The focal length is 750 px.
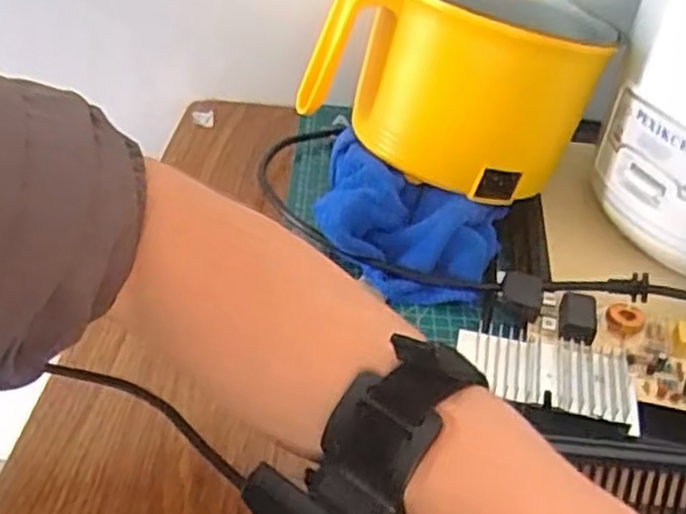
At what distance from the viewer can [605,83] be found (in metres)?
0.610

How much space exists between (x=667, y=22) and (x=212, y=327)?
337 millimetres

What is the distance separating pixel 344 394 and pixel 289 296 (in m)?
0.046

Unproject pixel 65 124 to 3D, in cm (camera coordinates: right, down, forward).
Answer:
(-10.5, -5.0, 28.1)

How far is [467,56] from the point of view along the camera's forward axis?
453 mm

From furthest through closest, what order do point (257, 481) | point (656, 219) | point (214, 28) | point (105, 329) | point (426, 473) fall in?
1. point (214, 28)
2. point (656, 219)
3. point (105, 329)
4. point (257, 481)
5. point (426, 473)

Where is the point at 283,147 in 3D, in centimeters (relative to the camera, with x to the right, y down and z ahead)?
(-4.9, -9.0, 61.2)

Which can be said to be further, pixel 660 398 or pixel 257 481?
pixel 660 398

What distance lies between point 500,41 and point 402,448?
0.909 feet

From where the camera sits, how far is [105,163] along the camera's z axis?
28.6cm

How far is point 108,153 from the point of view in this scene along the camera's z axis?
0.949ft

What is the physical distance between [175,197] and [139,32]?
463mm

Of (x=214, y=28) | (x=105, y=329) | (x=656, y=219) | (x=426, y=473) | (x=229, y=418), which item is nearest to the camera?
(x=426, y=473)

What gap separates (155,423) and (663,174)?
0.336 m

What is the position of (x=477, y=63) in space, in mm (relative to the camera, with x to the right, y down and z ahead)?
(82, -118, 453)

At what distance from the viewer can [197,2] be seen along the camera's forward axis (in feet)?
2.197

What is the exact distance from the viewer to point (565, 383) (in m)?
0.412

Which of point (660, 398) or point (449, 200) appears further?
point (449, 200)

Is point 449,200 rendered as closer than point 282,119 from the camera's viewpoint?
Yes

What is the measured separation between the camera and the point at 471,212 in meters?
0.503

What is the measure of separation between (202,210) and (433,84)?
0.223 meters

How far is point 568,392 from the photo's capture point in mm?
405

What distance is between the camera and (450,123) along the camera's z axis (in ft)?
1.567
